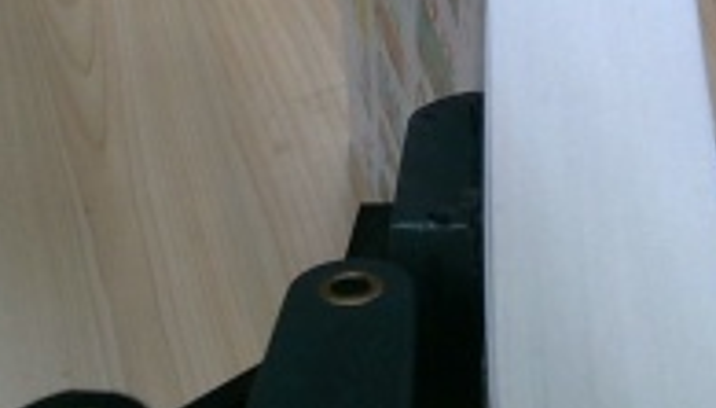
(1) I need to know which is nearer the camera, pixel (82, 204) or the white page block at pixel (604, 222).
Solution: the white page block at pixel (604, 222)
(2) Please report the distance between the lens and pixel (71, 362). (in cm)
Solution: 32.2 centimetres
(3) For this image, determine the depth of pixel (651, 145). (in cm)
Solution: 7.1 centimetres
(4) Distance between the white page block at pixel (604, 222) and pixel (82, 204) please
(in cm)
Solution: 30.7 centimetres
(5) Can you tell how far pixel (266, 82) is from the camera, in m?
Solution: 0.360 metres
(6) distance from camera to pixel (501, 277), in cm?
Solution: 6.7 centimetres
